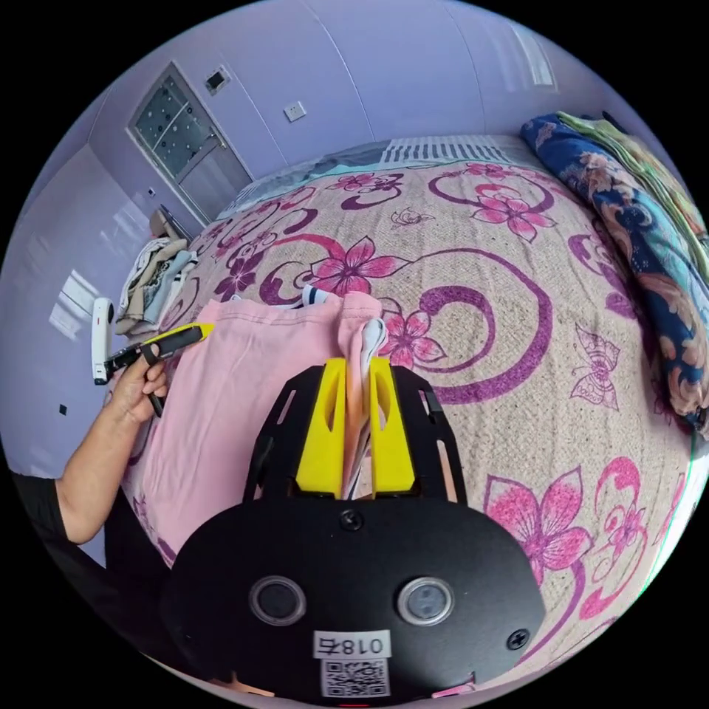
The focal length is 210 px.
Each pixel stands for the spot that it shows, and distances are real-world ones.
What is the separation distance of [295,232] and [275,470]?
1.352 ft

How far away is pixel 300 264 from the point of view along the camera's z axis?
29.2 centimetres

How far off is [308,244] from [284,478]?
1.141 ft

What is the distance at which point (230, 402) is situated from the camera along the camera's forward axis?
0.206 metres

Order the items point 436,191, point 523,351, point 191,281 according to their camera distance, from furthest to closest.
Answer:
point 191,281 > point 436,191 > point 523,351

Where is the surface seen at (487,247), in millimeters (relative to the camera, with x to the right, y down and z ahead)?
(155, -135, 198)

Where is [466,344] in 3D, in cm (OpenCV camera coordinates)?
(9.4, -1.5, 16.5)

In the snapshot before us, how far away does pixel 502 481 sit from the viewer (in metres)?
0.111

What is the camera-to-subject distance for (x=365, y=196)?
1.126 ft

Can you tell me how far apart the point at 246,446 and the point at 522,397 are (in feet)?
0.822

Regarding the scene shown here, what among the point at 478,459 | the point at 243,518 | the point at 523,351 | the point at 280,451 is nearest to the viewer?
the point at 243,518

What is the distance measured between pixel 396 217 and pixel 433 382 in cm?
26.3

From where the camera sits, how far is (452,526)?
41 mm

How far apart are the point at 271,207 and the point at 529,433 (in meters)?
0.756

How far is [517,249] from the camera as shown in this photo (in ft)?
0.606

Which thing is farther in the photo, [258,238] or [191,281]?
[191,281]

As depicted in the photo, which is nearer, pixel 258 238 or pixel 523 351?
pixel 523 351

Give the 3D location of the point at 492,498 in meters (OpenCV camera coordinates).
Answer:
(0.094, 0.095, 0.107)

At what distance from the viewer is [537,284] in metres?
0.160

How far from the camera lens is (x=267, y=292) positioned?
0.283m

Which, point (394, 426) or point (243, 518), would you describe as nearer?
point (243, 518)

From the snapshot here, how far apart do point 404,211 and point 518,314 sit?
0.239m

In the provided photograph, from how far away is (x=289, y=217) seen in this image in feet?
1.283
